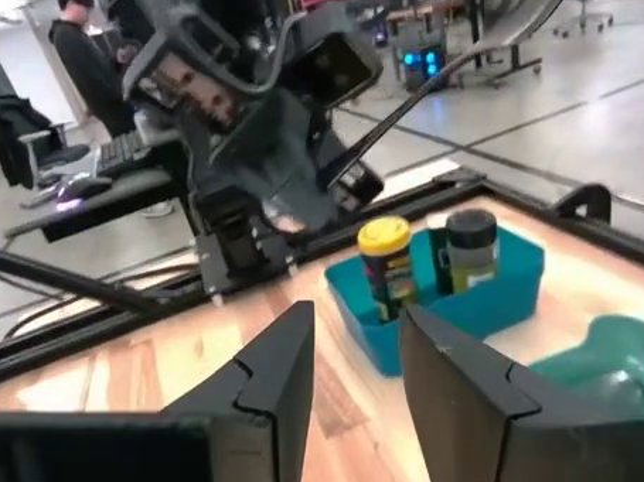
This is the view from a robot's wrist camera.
[INFO] point (207,26) distance to camera (cm): 22.5
[INFO] point (36,58) / point (108,368) distance (cm): 465.5
[INFO] point (36,58) z-depth (cm): 412.3
[INFO] camera-to-point (108,368) distance (cm): 53.4
[INFO] point (327,168) z-depth (cm): 27.7
[INFO] point (423,64) compared to point (450,139), nearer: point (450,139)
[INFO] distance from camera to point (412,378) (cm): 9.4
